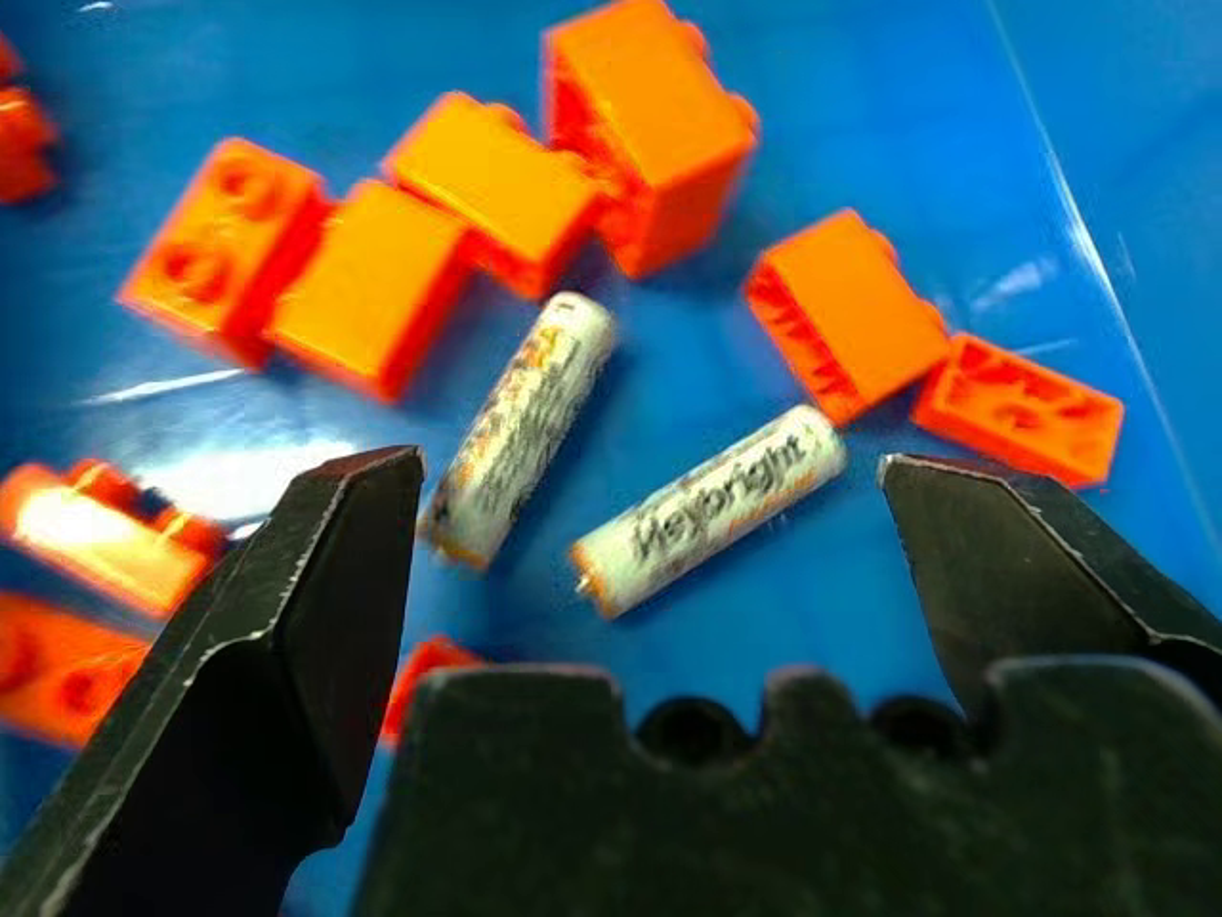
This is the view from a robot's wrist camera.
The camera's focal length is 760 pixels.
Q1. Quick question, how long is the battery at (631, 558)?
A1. That's around 5.1 centimetres.

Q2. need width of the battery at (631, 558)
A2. Something like 1.4 centimetres.

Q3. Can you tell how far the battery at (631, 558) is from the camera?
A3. About 11.9 centimetres from the camera.

